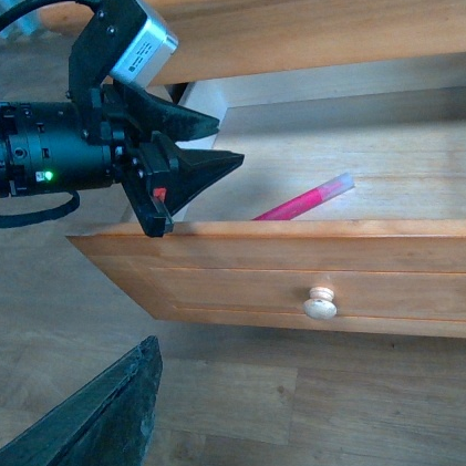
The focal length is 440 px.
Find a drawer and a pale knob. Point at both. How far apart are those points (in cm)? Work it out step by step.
Drawer: at (463, 229), depth ≈ 25.1 cm
Pale knob: at (320, 307), depth ≈ 31.5 cm
Offset in the image plane ≈ 9.4 cm
Depth offset = 31.5 - 25.1 = 6.4 cm
Distance = √(offset in the image plane² + depth offset²) = √(9.4² + 6.4²) = 11.4 cm
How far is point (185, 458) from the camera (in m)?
0.618
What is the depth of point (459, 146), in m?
0.431
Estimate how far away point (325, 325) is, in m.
0.386
